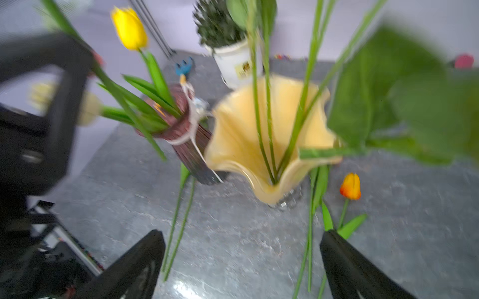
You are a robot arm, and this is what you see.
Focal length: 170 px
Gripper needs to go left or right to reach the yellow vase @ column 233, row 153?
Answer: left
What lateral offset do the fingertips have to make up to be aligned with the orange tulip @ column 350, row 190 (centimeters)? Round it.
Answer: right 20
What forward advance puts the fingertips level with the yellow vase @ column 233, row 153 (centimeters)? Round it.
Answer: 12
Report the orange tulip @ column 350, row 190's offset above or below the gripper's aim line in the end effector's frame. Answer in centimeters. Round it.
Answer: down 12
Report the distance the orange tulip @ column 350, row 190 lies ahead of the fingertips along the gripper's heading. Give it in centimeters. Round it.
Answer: 18
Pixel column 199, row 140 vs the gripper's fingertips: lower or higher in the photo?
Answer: higher
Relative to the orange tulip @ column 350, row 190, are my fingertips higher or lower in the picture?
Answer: lower
